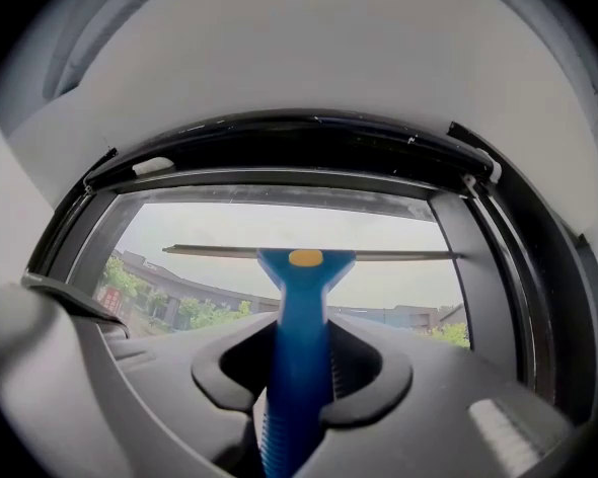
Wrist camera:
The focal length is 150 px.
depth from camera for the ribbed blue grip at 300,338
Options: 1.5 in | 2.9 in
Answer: 2.9 in
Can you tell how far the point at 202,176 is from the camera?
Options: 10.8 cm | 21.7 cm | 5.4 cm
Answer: 21.7 cm
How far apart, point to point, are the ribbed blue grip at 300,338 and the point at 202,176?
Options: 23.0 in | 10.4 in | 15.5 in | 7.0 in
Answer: 10.4 in
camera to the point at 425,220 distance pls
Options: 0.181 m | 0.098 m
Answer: 0.181 m
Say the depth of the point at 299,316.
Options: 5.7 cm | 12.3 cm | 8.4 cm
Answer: 8.4 cm
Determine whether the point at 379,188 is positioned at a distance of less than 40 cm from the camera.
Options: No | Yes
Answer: Yes
